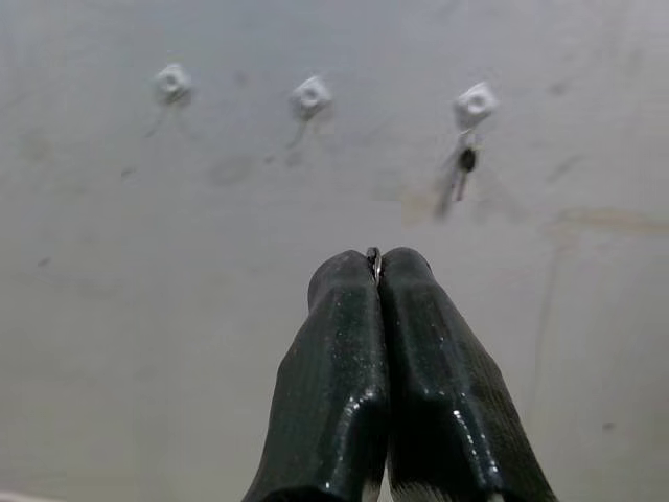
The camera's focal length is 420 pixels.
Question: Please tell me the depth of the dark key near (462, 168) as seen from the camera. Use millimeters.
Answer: 601 millimetres.

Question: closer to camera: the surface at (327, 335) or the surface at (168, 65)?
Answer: The surface at (327, 335).

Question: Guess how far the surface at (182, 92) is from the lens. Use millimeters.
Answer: 667 millimetres.

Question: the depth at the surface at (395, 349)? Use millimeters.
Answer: 65 millimetres.

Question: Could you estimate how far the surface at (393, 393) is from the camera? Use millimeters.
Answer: 62 millimetres.

